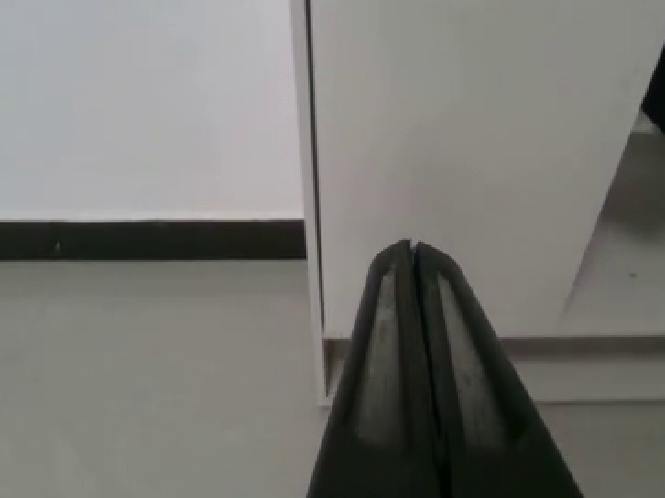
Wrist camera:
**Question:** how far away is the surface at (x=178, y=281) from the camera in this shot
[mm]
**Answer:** Approx. 871 millimetres

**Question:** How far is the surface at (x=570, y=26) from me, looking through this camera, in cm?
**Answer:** Approx. 40.1 centimetres

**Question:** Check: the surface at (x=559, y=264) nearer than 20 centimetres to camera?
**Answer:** No

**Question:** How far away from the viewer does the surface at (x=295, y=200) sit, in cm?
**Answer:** Approx. 83.3 centimetres

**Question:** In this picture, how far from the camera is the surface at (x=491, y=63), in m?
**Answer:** Approx. 0.417 metres

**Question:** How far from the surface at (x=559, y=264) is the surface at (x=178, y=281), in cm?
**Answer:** Approx. 53.8 centimetres

